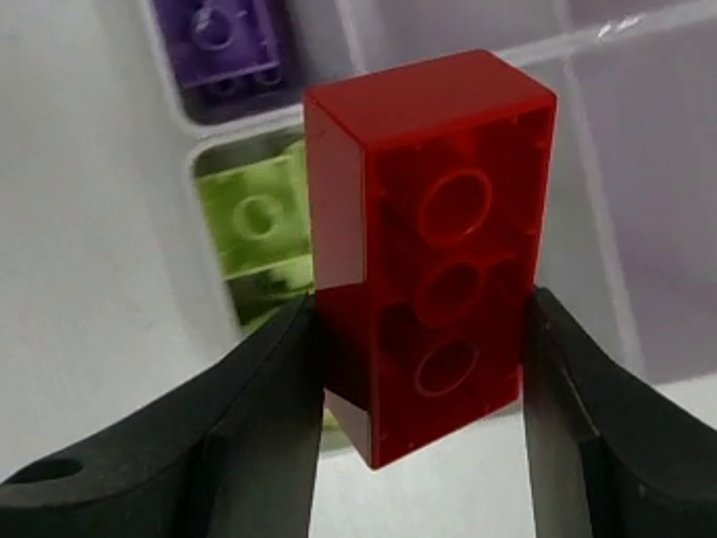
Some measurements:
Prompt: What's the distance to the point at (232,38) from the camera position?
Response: 9.9 in.

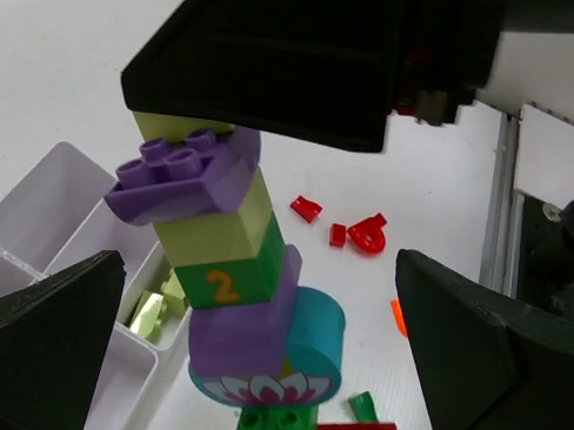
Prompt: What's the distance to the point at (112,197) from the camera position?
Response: 5.0 in.

